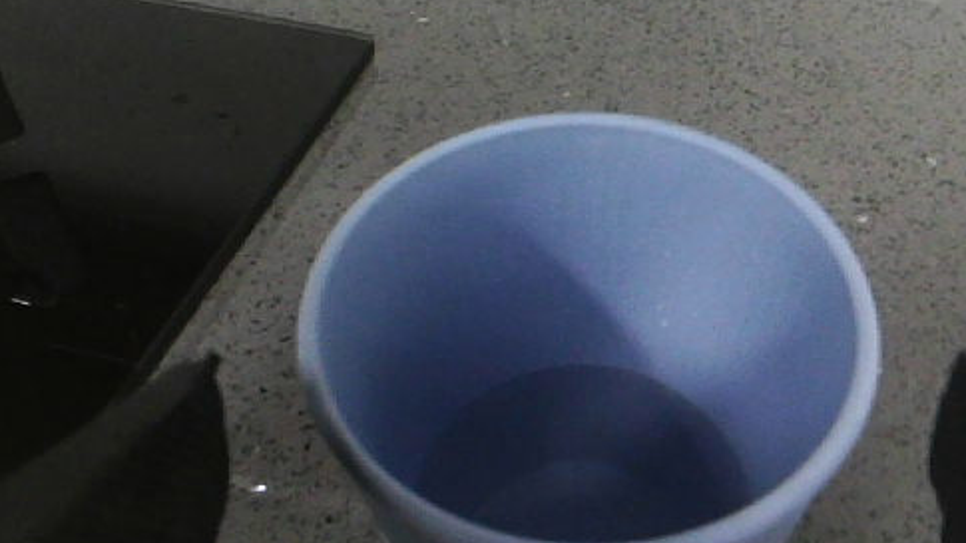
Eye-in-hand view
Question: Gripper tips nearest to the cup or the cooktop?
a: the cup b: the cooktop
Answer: a

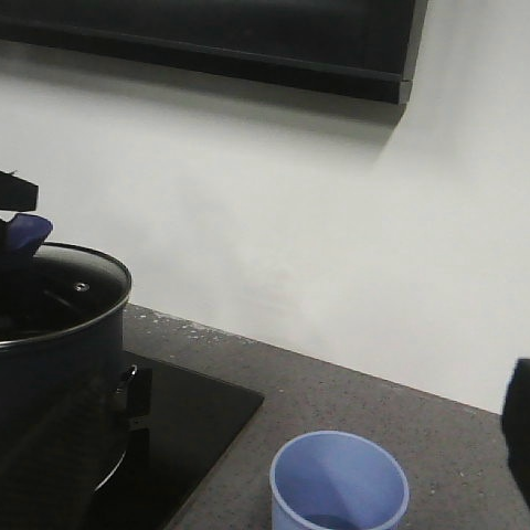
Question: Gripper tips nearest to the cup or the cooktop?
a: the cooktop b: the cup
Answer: b

